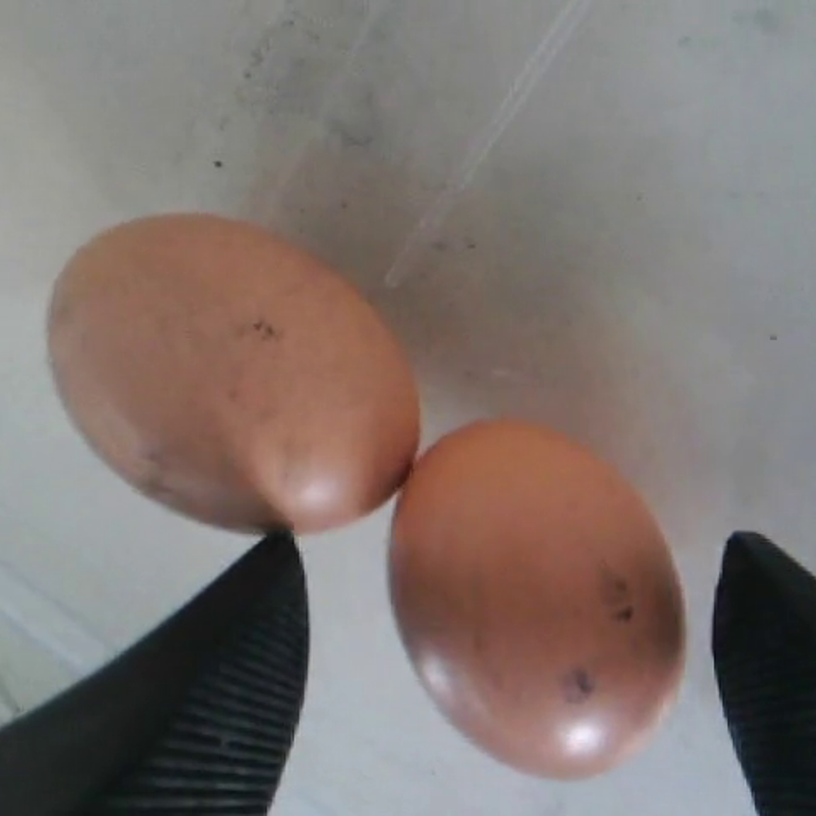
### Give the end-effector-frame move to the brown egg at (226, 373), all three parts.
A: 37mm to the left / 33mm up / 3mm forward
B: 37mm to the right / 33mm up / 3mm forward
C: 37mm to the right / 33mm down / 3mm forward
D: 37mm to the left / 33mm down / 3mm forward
A

